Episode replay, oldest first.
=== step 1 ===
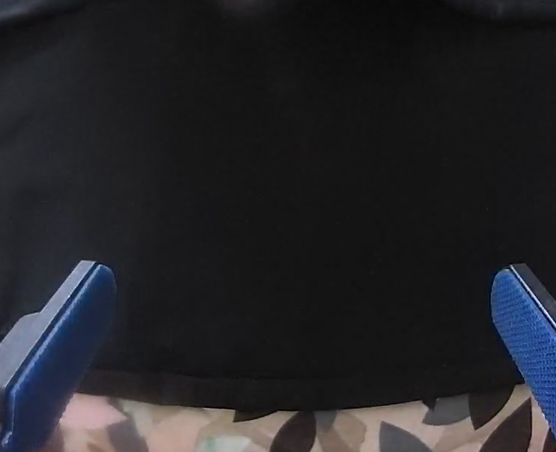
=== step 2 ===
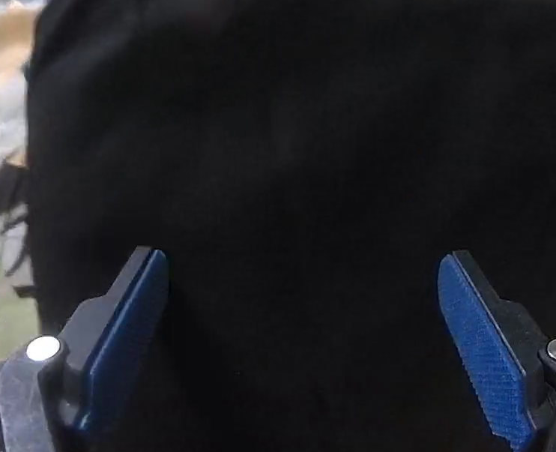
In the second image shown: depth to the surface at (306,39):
6.4in
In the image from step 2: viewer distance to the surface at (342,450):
5.1in
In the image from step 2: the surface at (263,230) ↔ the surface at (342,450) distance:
2.9in
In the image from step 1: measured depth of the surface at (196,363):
7.7in
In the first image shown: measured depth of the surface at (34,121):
9.0in
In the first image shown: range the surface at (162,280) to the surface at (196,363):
1.6in
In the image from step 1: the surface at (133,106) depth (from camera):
8.8in
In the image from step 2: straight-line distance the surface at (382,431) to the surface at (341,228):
2.6in
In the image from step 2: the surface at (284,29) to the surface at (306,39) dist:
0.4in
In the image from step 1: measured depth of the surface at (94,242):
8.3in
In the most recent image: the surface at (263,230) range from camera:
5.8in
